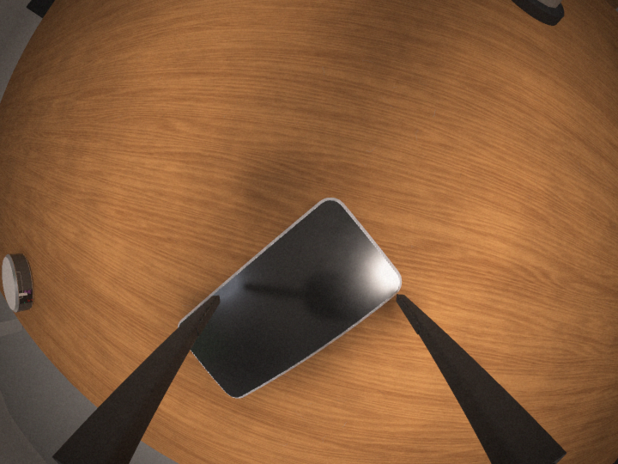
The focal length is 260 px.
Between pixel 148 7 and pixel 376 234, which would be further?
pixel 148 7

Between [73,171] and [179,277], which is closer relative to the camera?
[179,277]

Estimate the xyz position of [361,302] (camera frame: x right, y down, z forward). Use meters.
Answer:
(0.032, 0.043, 0.151)

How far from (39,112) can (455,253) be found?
575 millimetres

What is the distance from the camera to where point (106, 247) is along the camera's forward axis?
18.9 cm

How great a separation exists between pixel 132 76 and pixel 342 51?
0.210 m

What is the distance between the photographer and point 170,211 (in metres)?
0.178

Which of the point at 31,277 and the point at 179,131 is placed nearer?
the point at 179,131

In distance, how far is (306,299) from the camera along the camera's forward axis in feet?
0.510

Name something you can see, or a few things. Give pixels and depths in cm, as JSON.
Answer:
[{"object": "can", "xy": [22, 282], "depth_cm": 19.3}, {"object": "phone", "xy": [294, 299], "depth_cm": 15.6}]

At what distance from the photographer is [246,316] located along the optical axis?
0.160 metres

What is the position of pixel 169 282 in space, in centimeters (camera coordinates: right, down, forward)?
(-10.7, 3.9, 17.8)

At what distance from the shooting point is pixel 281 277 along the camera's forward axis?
0.158m

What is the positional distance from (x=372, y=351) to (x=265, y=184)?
0.132 metres

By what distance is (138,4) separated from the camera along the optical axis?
200 millimetres

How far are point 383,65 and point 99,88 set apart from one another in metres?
0.302

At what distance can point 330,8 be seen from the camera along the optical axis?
0.165 m

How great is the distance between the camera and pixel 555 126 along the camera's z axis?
0.138 m
